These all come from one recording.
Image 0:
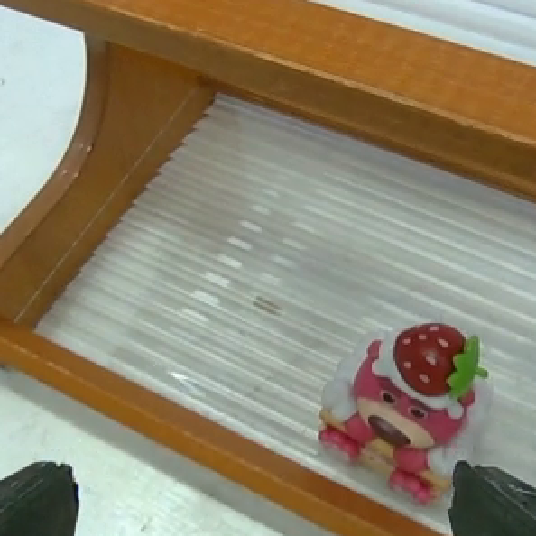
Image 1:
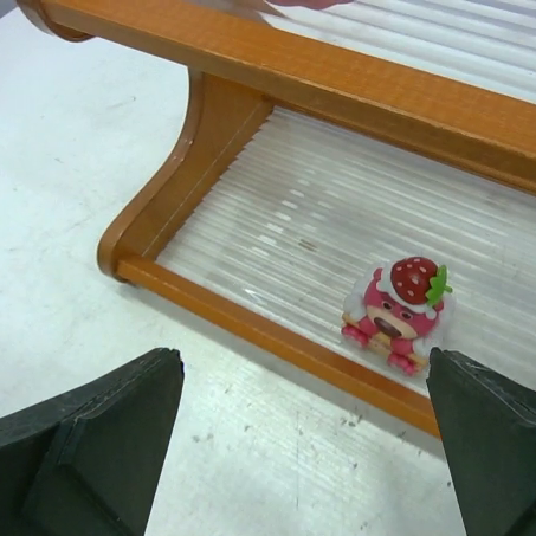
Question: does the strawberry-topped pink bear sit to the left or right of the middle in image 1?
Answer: right

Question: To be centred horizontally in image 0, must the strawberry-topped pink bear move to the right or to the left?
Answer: left

